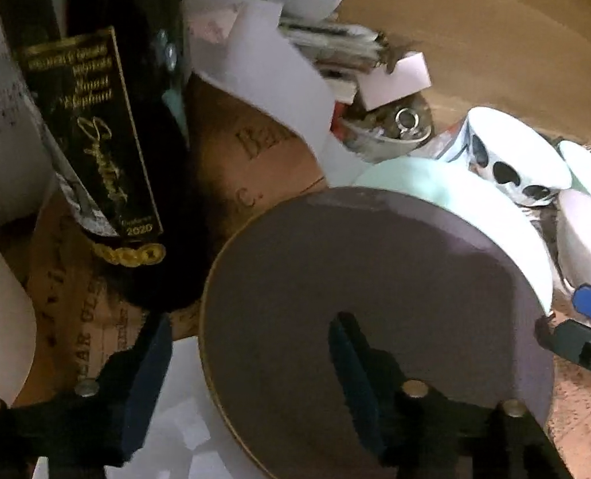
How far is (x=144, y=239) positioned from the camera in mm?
148

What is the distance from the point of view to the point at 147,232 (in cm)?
14.6

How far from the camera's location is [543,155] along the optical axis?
1.133 feet

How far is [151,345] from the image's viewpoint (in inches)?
3.79

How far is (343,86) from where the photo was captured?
24.3 centimetres

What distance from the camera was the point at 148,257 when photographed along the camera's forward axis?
0.157 m

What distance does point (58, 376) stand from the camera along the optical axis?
0.142 meters

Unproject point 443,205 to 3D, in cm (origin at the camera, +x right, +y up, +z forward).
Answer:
(13.4, 2.9, 29.7)

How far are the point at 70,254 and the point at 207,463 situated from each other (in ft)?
0.465

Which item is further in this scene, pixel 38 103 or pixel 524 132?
pixel 524 132

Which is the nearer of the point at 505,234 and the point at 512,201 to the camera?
the point at 505,234

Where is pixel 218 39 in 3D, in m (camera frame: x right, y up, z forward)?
(-0.034, 0.095, 0.145)

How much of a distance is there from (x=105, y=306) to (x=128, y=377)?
13.5 cm

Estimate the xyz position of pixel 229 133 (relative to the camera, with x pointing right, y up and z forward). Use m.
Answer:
(-0.037, 0.061, 0.192)

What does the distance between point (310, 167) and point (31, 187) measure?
0.180 meters

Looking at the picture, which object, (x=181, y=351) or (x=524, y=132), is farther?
(x=524, y=132)

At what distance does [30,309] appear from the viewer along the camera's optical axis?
13.1cm

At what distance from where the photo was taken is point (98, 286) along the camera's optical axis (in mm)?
193

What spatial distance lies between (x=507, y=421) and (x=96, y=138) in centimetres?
14.8

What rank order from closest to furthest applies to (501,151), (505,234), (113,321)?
1. (113,321)
2. (505,234)
3. (501,151)

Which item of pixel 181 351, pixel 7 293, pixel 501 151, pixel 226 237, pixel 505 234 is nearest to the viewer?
pixel 7 293

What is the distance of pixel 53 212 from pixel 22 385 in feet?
0.354
